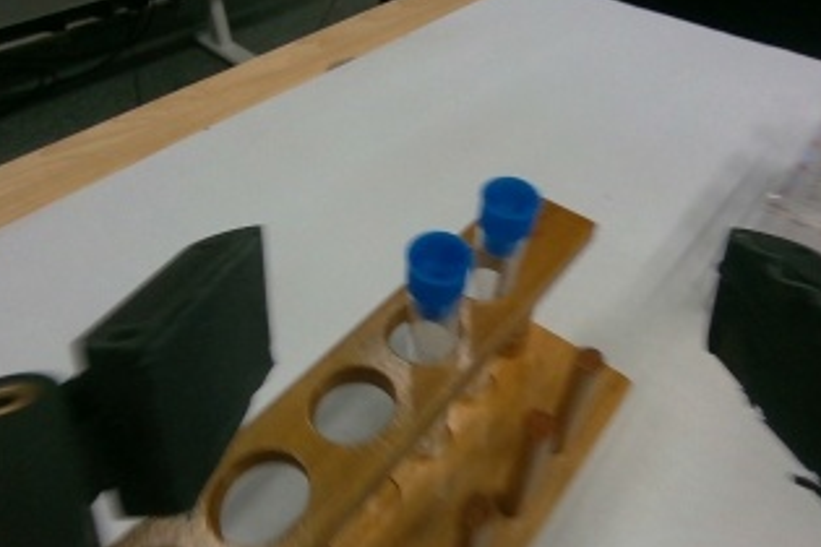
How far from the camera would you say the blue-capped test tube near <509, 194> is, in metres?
About 0.155 metres.
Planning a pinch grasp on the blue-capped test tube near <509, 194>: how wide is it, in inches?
About 0.5 inches.
